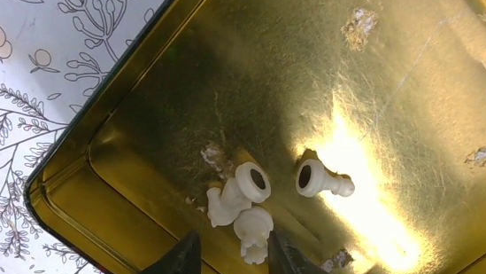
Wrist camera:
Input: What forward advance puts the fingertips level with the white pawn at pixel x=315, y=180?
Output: ~0.023 m
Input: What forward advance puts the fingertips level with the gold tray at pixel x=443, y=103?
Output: ~0.044 m
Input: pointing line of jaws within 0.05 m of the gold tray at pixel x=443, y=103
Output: No
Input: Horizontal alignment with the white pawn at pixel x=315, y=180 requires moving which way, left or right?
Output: Right
